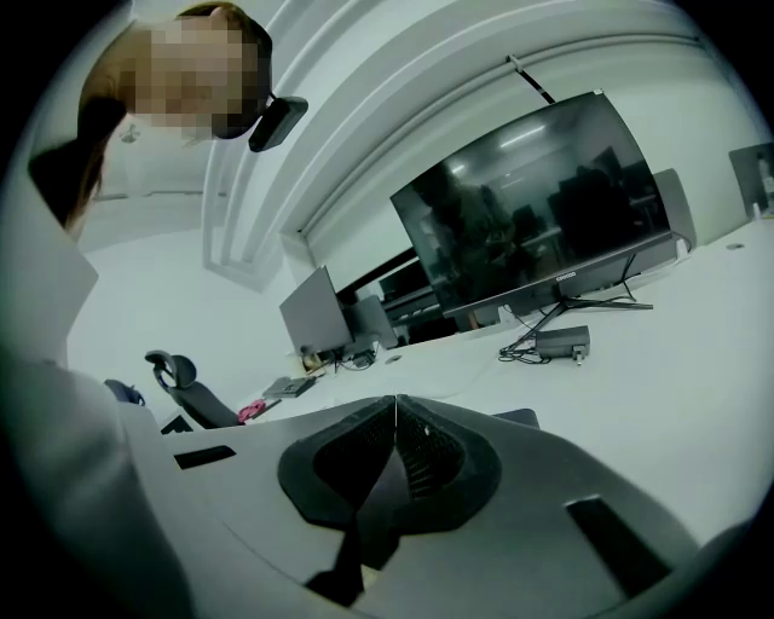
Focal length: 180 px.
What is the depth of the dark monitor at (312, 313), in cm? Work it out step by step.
Actual size ≈ 35.0 cm
Opposite edges: (301, 284), (326, 350)
Size in pixels = √((326 − 301)² + (350 − 284)²) = 71 px
Depth = focal length × actual size / size in pixels = 180 × 35.0 / 71 = 88.7 cm
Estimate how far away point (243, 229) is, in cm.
122.1
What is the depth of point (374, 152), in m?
0.80
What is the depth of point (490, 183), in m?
0.32
